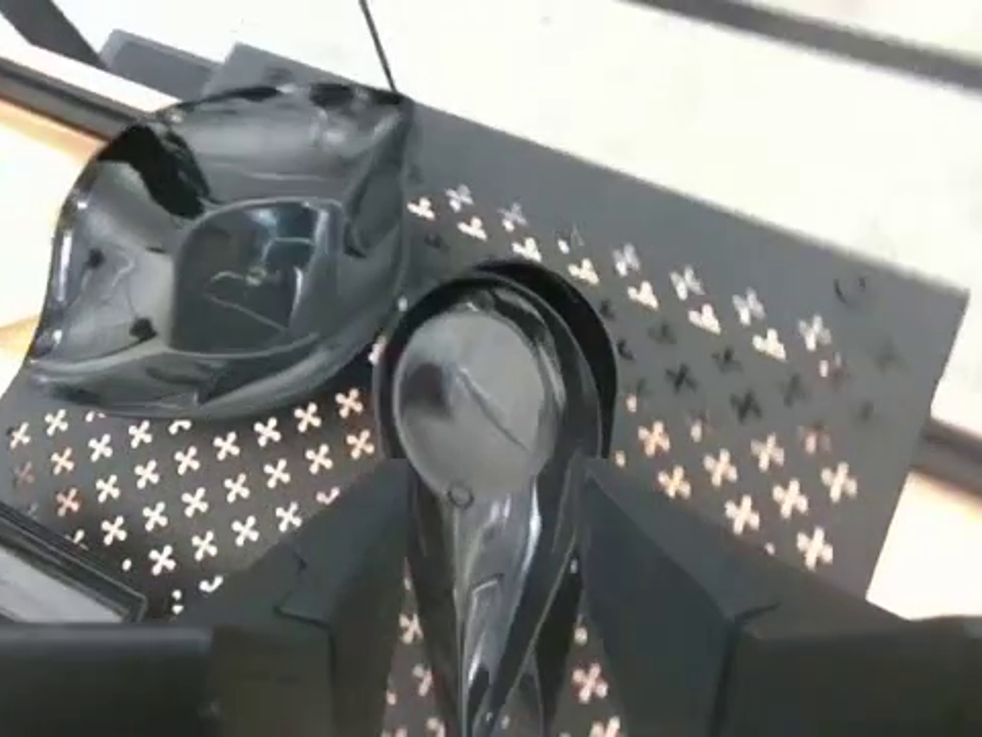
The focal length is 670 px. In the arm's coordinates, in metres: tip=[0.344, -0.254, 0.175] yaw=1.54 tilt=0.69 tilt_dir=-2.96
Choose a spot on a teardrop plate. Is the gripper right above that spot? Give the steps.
Teardrop plate: pixel (487, 443)
Where the gripper would land: (505, 497)
Offset right in the image ~ -0.003 m
Offset up in the image ~ 0.011 m
Image right, in the arm's axes = (cos(yaw), sin(yaw)) = (cos(1.54), sin(1.54)) = (0.031, 1.000)
Image up, in the arm's axes = (-sin(yaw), cos(yaw)) = (-1.000, 0.031)
Move = offset right * image right + offset up * image up = -0.003 * (0.031, 1.000) + 0.011 * (-1.000, 0.031) = (-0.011, -0.003) m
Target = tip + move = (0.344, -0.254) + (-0.011, -0.003) = (0.333, -0.257) m
Length of the move = sqrt((-0.011)**2 + (-0.003)**2) = 0.011 m
Lined up (within 0.02 m)? 0.011 < 0.02, so yes
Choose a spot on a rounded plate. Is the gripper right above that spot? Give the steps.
Rounded plate: pixel (238, 234)
Where the gripper would land: (505, 497)
Offset right in the image ~ -0.062 m
Offset up in the image ~ 0.064 m
Image right, in the arm's axes = (cos(yaw), sin(yaw)) = (cos(1.54), sin(1.54)) = (0.031, 1.000)
Image up, in the arm's axes = (-sin(yaw), cos(yaw)) = (-1.000, 0.031)
Move = offset right * image right + offset up * image up = -0.062 * (0.031, 1.000) + 0.064 * (-1.000, 0.031) = (-0.066, -0.060) m
Target = tip + move = (0.344, -0.254) + (-0.066, -0.060) = (0.278, -0.314) m
Length of the move = sqrt((-0.066)**2 + (-0.060)**2) = 0.089 m
Lined up (within 0.02 m)? 0.089 >= 0.02, so no
